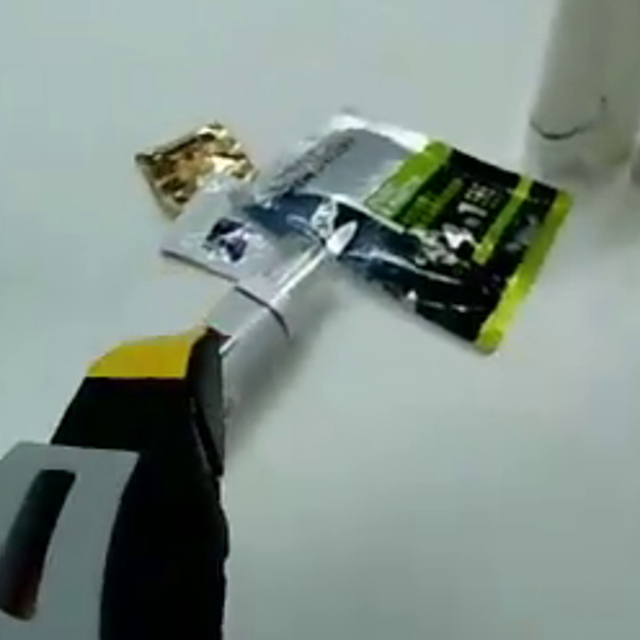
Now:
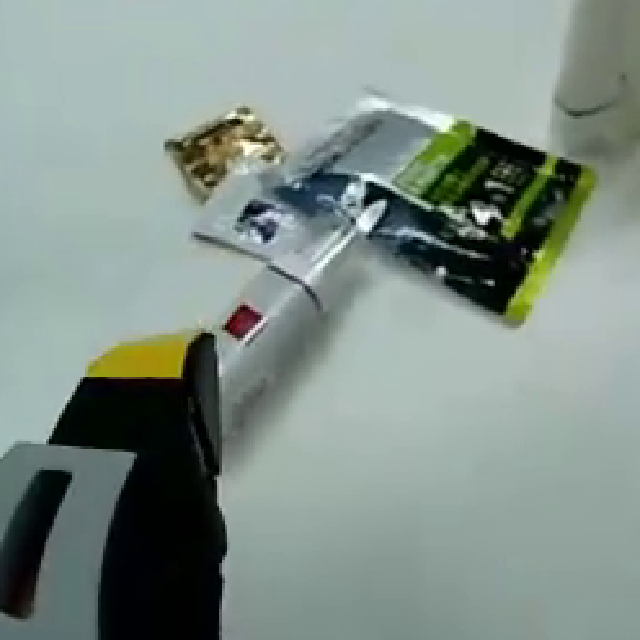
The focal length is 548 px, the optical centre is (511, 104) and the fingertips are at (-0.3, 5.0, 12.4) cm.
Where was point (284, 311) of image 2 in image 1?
[251, 334]
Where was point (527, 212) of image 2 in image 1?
[500, 237]
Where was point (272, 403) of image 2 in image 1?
[239, 426]
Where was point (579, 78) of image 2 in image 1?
[557, 100]
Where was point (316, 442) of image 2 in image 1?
[289, 463]
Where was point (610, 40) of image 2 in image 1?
[589, 61]
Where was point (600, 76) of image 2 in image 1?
[579, 98]
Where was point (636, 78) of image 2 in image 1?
[616, 101]
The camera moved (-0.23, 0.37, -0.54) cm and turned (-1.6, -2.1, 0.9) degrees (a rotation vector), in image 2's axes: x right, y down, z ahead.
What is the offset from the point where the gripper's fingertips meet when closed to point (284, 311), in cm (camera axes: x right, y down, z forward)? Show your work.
Match in image 1: (251, 334)
Lens distortion: too large to triangulate
Depth by eye ≈ 19.2 cm
Right of the camera ≈ -9.0 cm
Down from the camera ≈ 8.2 cm
From the fingertips = (right, down, depth) - fingertips = (-9.0, 8.2, 19.2) - (-0.3, 5.0, 12.4) = (-8.7, 3.2, 6.8) cm
Is that point where the fingertips would close? no
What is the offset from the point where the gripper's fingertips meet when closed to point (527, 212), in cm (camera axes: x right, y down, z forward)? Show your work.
Match in image 1: (500, 237)
Lens distortion: small
Corrected for the turn = (500, 237) rotated by (1.6, 2.1, -0.9) degrees = (522, 221)
Shift in y = 221 - 212 = 9 px, too small to triangulate
Depth by eye ≈ 28.8 cm
Right of the camera = (x - centre x) * depth / focal length = (527 - 511) * 28.8 / 548 = 0.8 cm
Down from the camera = (y - centre y) * depth / focal length = (212 - 104) * 28.8 / 548 = 5.7 cm
From the fingertips = (right, down, depth) - fingertips = (0.8, 5.7, 28.8) - (-0.3, 5.0, 12.4) = (1.1, 0.7, 16.4) cm
Is that point where the fingertips would close? no
